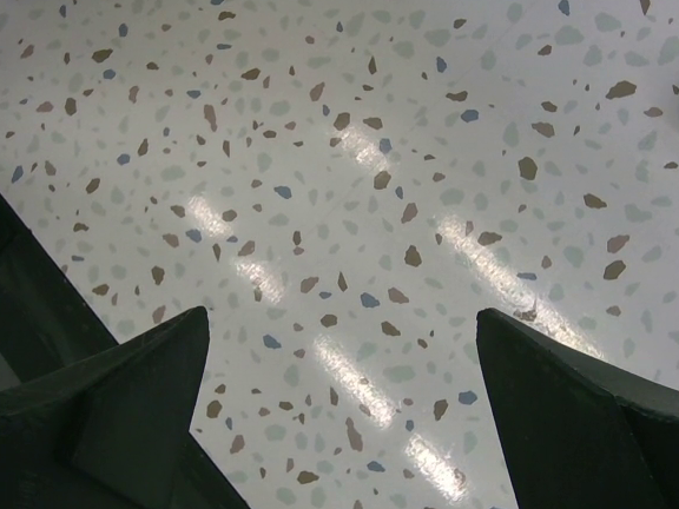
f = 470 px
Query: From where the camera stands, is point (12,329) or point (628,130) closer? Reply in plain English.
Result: Of point (628,130) and point (12,329), the one nearer the lens is point (628,130).
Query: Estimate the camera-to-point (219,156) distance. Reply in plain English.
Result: Point (219,156) appears at a camera distance of 18.7 inches.
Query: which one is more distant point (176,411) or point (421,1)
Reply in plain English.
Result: Of point (176,411) and point (421,1), the more remote from the camera is point (421,1).
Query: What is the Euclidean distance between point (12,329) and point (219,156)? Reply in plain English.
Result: Going straight from point (12,329) to point (219,156) covers 11.7 inches.
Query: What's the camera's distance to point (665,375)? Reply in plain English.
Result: Measured from the camera, point (665,375) is 14.6 inches away.
